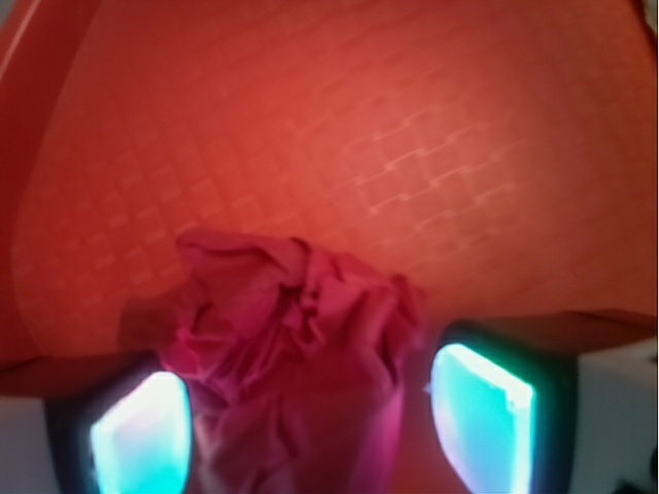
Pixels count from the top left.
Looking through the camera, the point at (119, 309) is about 94 millimetres away.
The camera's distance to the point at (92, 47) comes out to 92 millimetres.
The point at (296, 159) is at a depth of 90 millimetres.
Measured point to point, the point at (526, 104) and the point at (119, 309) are 123 millimetres apart.
